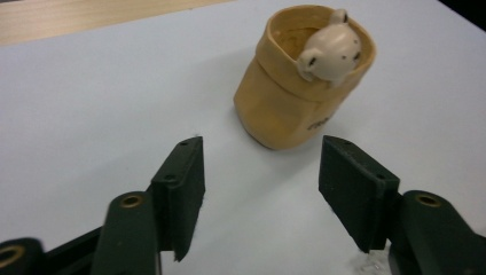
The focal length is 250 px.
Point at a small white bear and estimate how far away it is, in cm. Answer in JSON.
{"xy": [328, 60], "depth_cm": 11.7}
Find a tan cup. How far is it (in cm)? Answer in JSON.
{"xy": [285, 105], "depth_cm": 15.8}
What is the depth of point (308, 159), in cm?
19.9
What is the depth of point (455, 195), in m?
0.21
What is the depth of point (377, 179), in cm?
7.0
